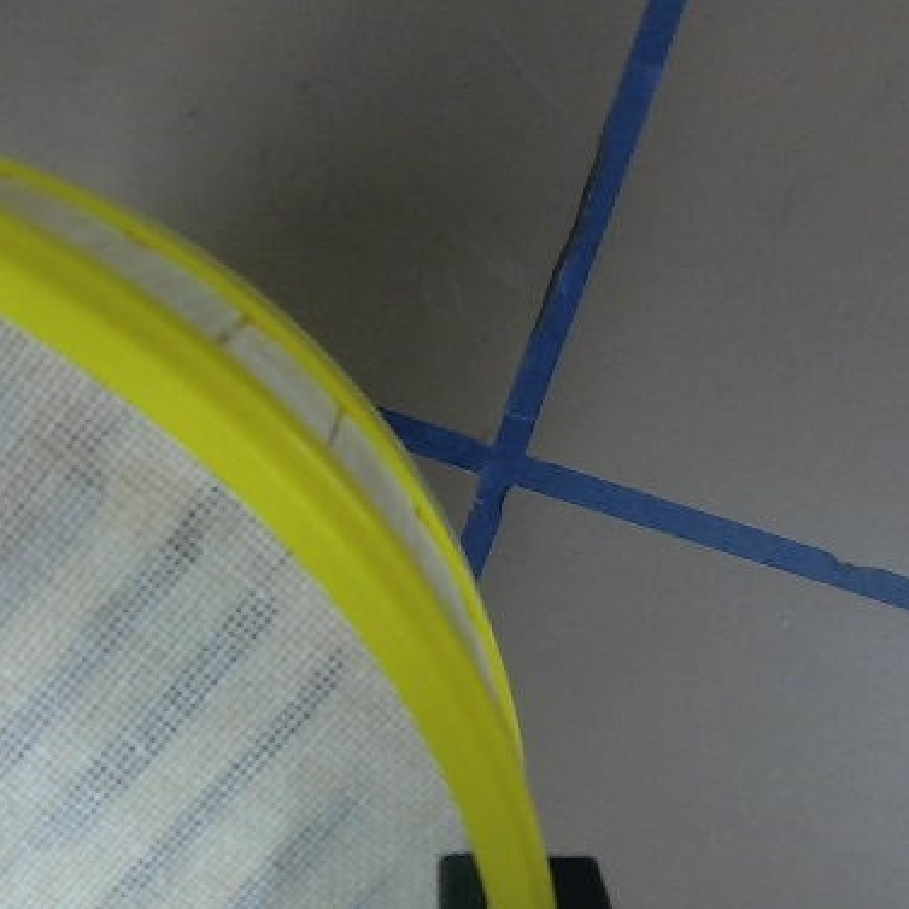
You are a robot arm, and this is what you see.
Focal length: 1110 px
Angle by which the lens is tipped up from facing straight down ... 13°
